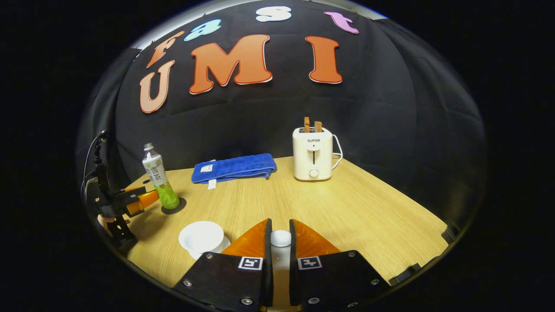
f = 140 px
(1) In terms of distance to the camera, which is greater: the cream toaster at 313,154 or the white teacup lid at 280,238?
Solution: The cream toaster.
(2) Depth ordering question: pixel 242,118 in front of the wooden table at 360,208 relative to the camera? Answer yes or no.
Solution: No.
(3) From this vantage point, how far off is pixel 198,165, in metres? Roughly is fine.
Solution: Around 0.64 metres.
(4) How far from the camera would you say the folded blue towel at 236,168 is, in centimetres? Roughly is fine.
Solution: Around 57 centimetres.
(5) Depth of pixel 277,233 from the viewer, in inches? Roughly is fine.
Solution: Around 5 inches.
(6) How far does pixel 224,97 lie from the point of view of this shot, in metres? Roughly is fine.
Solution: Around 0.55 metres.
